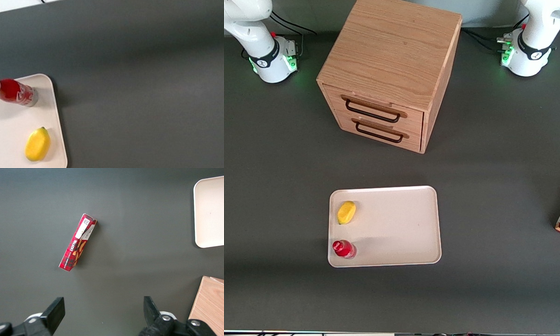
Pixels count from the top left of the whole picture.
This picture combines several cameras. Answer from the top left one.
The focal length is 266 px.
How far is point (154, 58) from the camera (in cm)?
68.9
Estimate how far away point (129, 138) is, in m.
0.676
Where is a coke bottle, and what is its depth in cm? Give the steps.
Position in the image: (9, 90)
Endpoints: (6, 101), (12, 79)
Span in pixels = √((12 − 6)² + (101 − 79)²) = 23 px
Real span ≈ 5.0 cm
Depth = focal length × real span / span in pixels = 266 × 5.0 / 23 = 57.8 cm
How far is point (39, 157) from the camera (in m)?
0.646
